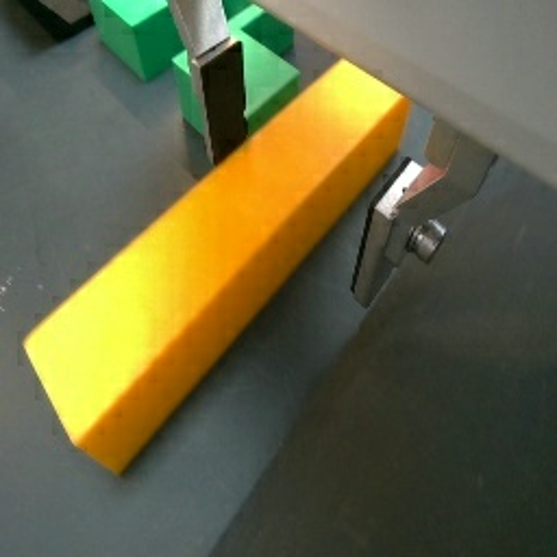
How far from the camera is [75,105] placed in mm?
226

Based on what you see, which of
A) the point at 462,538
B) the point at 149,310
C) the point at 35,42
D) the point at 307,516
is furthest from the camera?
the point at 35,42

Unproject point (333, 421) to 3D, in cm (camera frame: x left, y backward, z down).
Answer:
(-2.2, -12.0, 3.8)

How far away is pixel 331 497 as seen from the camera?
0.099 m

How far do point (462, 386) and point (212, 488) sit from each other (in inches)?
3.67

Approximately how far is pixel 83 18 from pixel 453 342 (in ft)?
1.002

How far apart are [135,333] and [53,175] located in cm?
13.1

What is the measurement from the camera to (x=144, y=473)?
0.436ft

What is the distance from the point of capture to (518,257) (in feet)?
0.381

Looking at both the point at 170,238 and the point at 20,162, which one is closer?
the point at 170,238

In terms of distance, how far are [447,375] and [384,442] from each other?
0.025 metres

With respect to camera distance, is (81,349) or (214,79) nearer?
(81,349)

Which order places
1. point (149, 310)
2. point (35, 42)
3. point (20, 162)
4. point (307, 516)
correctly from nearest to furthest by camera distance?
point (307, 516), point (149, 310), point (20, 162), point (35, 42)

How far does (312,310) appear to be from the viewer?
6.44 inches

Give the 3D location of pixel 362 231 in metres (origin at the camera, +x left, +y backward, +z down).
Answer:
(-0.049, -0.183, -0.019)

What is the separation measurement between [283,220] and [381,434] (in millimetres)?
70

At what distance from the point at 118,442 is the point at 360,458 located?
8.2cm

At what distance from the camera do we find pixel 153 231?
0.445ft

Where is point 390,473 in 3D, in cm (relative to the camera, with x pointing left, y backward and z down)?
(-3.2, -9.2, 4.0)

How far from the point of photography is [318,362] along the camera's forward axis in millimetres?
153

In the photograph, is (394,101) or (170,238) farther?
(394,101)

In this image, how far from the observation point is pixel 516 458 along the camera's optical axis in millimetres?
76

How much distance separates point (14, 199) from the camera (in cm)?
19.2
